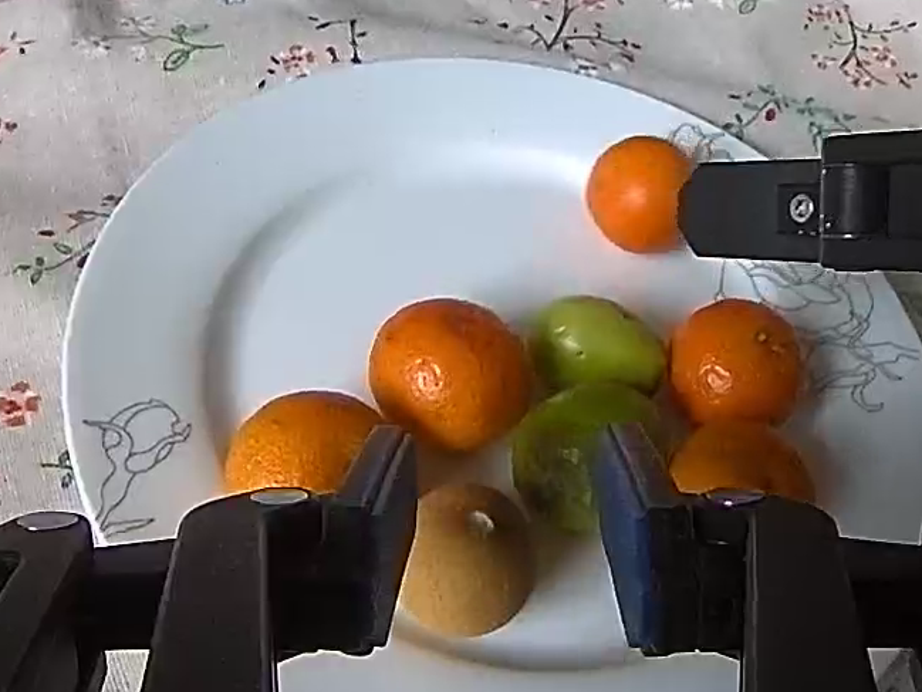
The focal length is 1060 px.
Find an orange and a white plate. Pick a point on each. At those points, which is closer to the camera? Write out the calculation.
Orange: at (451, 378), depth ~ 20.7 cm
White plate: at (245, 276), depth ~ 24.1 cm
Depths: 20.7 < 24.1
Closer to the camera: orange
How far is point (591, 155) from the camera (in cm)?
29.4
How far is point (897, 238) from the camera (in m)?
0.140
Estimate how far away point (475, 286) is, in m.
0.258
